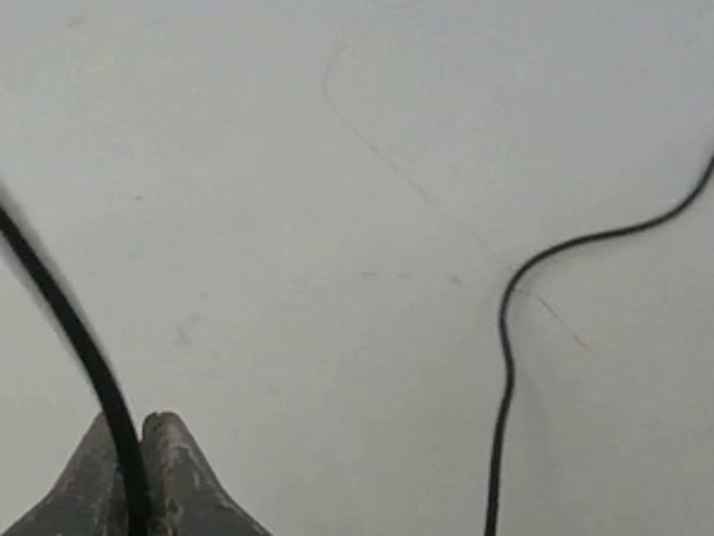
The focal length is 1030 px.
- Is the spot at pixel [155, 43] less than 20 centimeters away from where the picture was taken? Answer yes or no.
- No
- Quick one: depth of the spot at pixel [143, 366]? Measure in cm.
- That's 28.6 centimeters.
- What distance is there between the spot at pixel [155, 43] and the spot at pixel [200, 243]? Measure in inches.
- About 4.5 inches apart.
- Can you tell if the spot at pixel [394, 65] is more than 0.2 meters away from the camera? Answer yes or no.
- Yes
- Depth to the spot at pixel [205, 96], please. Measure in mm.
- 380 millimeters or so.
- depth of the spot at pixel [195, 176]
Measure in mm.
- 348 millimeters from the camera.
